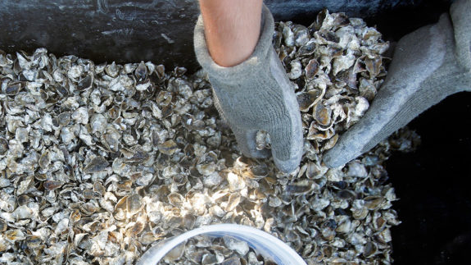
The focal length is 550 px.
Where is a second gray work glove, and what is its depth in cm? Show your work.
Location: (257, 98)
Endpoints: (200, 15), (292, 170)
Apparent span = sqrt((292 - 200)**2 + (170 - 15)**2) = 180 px
Real span ~ 22.2 cm
Distance from the camera = focal length * real span / apparent span = 550 * 22.2 / 180 = 67.8 cm
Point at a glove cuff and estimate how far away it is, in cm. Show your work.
Location: (245, 66)
Endpoints: (200, 64), (271, 43)
Apparent span = sqrt((271 - 200)**2 + (64 - 43)**2) = 74 px
Real span ~ 8.5 cm
Distance from the camera = focal length * real span / apparent span = 550 * 8.5 / 74 = 63.2 cm
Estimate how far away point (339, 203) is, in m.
0.79
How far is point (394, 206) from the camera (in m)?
0.82
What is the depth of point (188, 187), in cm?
78.0
